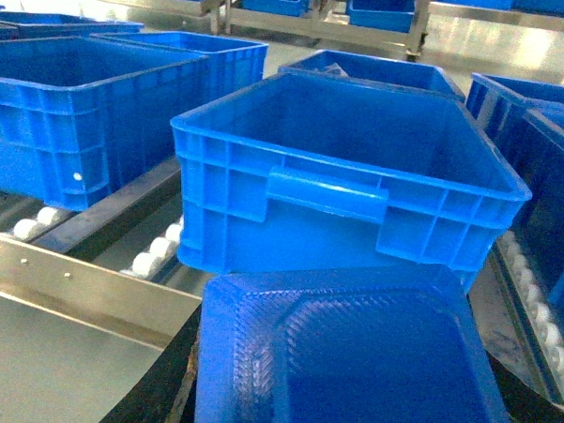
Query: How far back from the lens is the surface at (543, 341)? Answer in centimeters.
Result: About 41.0 cm.
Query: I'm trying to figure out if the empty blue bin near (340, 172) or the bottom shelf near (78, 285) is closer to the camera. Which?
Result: Closer: the empty blue bin
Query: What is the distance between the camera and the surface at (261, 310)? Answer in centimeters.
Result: Somewhere near 6.5 cm.
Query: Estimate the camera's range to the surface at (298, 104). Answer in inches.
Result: Approximately 28.1 in.
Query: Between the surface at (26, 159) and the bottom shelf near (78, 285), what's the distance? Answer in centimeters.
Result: Close to 19.0 cm.
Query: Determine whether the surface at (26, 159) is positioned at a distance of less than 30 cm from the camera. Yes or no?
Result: no
